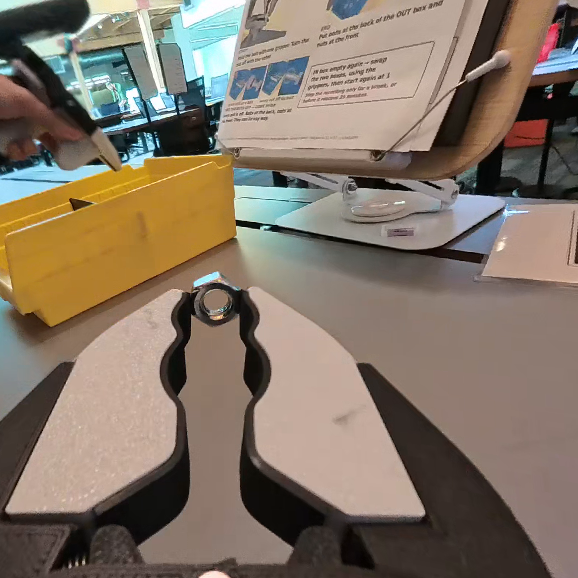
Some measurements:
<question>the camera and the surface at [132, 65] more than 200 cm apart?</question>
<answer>Yes.</answer>
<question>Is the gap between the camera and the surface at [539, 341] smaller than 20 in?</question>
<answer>Yes.</answer>
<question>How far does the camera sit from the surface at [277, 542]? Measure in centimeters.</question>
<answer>~16.9 cm.</answer>
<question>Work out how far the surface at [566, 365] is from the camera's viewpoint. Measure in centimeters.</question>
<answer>~25.9 cm.</answer>
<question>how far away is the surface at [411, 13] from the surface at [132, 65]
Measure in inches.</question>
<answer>~113.0 in.</answer>
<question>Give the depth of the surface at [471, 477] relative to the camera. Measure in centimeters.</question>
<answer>~7.4 cm.</answer>
